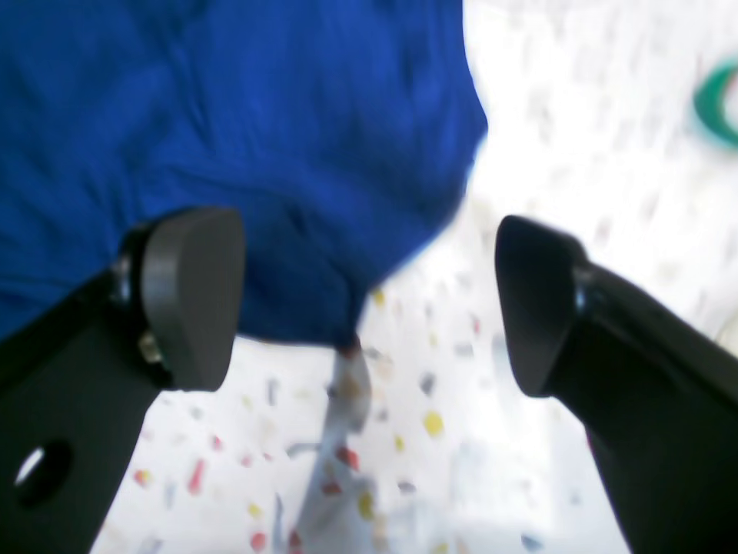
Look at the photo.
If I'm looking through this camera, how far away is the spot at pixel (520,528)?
Maybe 20.0 centimetres.
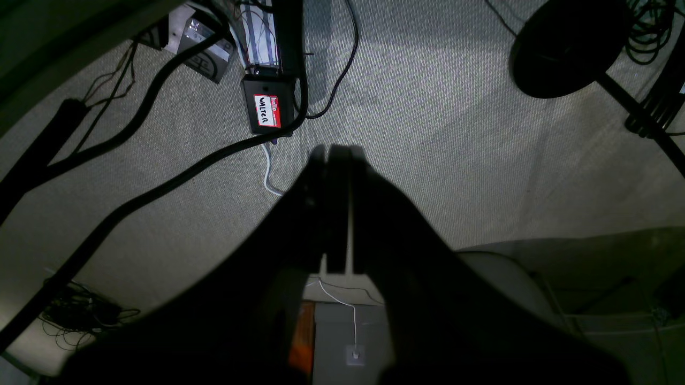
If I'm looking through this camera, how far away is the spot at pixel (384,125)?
Maybe 62.3 centimetres.
